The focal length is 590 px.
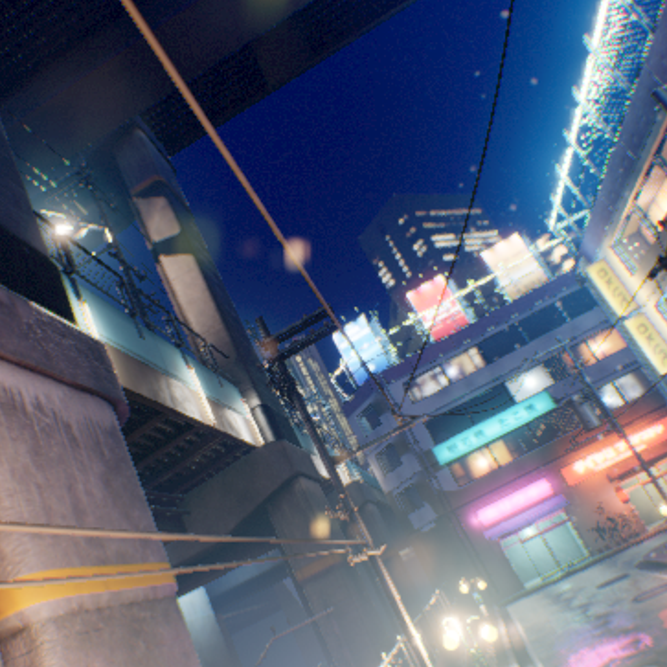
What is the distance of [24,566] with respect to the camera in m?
5.78

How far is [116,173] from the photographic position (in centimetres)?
2691

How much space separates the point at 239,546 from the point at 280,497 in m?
2.59

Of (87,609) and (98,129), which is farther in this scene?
(98,129)

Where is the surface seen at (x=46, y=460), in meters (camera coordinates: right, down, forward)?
(-3.55, 1.60, 6.98)

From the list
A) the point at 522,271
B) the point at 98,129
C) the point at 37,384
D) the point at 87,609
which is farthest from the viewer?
the point at 522,271

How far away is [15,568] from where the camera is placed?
572 centimetres

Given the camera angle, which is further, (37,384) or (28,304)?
(28,304)

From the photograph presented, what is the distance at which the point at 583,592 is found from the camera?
23655mm

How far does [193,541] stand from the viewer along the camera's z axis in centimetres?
1891

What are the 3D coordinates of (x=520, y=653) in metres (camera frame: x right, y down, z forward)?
(5.99, 10.30, 17.83)

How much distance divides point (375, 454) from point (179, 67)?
83.8ft

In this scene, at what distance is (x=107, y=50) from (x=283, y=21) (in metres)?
7.66

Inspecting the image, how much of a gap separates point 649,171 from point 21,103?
22657 millimetres

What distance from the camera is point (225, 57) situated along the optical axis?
25.2m

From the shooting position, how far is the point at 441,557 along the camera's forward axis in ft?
116

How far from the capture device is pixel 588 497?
3398 cm

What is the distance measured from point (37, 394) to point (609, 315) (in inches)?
977

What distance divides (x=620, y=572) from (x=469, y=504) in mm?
11344

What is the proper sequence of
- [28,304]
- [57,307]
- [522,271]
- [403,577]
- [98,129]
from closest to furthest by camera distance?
[28,304] → [57,307] → [98,129] → [403,577] → [522,271]

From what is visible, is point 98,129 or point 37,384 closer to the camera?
point 37,384

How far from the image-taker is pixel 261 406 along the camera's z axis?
2067 centimetres

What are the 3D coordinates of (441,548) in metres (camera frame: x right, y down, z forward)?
(6.78, 13.66, 35.65)
